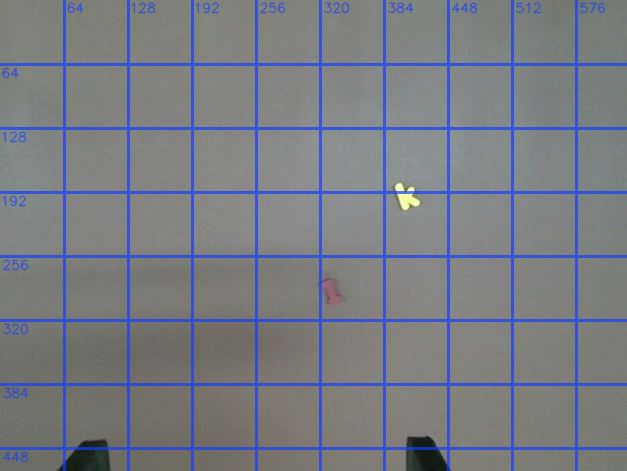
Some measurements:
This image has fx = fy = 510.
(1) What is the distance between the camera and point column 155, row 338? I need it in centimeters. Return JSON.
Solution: {"answer_cm": 63.9}
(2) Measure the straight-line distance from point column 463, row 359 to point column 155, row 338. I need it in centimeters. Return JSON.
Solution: {"answer_cm": 39.5}
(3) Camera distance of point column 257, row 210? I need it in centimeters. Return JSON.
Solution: {"answer_cm": 62.8}
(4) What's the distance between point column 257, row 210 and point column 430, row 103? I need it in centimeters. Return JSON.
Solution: {"answer_cm": 24.6}
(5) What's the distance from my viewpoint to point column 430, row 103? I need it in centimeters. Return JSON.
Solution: {"answer_cm": 62.0}
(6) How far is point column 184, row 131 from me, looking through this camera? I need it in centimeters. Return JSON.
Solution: {"answer_cm": 62.2}
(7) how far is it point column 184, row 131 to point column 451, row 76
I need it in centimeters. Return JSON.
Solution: {"answer_cm": 32.9}
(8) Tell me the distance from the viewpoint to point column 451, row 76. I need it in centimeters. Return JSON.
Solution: {"answer_cm": 61.7}
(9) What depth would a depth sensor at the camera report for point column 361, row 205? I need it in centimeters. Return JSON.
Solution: {"answer_cm": 62.8}
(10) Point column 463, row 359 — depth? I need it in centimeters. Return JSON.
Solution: {"answer_cm": 64.0}
